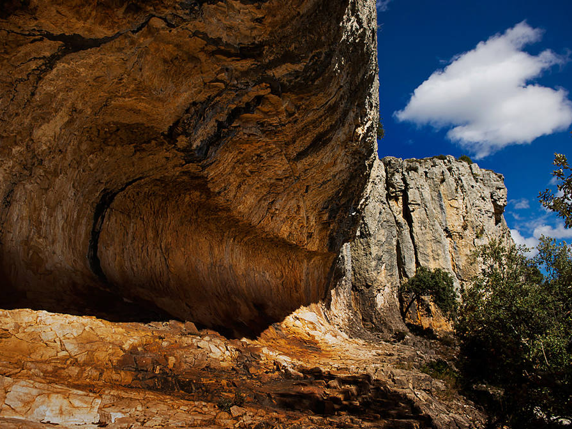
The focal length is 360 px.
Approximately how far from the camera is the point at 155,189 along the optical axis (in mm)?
8651

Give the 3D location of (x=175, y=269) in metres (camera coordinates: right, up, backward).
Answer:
(-2.92, -1.45, -9.52)

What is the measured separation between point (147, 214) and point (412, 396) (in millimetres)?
7132

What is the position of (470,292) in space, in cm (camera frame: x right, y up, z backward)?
(836, -354, -1671)

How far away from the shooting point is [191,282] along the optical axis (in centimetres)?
995

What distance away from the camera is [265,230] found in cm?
1152

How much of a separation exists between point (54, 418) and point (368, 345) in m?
11.6

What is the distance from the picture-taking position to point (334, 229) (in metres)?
13.8

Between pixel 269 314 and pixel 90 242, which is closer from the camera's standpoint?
pixel 90 242

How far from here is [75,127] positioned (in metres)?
6.37

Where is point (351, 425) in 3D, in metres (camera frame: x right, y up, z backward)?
(1.07, -3.46, -5.99)

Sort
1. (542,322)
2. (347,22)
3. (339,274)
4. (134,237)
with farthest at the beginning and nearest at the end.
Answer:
(339,274) → (542,322) → (134,237) → (347,22)

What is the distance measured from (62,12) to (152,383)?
5.27 metres

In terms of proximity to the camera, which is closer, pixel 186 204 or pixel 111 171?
pixel 111 171

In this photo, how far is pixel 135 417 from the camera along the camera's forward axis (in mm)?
4277

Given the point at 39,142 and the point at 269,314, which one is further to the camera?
the point at 269,314

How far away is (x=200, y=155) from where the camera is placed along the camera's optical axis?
769 cm

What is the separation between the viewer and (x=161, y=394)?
5118mm

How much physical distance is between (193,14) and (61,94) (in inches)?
98.2

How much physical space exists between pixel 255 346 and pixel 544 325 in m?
8.67

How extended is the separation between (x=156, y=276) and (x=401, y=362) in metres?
7.57

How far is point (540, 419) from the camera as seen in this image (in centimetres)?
813

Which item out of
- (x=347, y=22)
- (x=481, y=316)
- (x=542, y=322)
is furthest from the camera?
(x=481, y=316)
